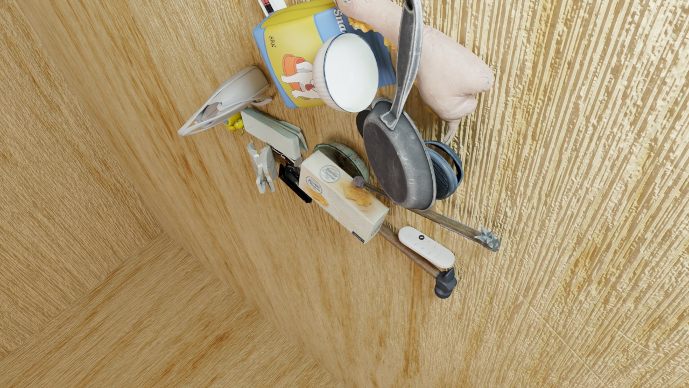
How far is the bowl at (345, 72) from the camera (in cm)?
76.1
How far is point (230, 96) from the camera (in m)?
1.077
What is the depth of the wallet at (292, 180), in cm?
130.1
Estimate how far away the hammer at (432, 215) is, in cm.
94.2
